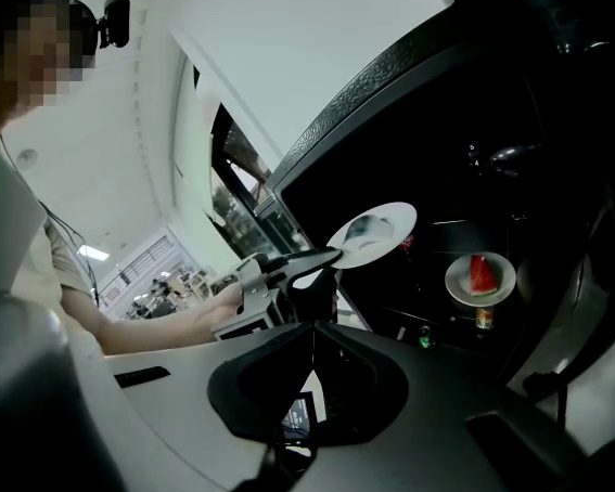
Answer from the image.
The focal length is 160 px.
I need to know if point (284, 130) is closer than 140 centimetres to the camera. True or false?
true
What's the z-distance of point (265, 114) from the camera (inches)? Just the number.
22
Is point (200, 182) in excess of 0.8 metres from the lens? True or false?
true
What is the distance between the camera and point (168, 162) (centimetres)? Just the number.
183
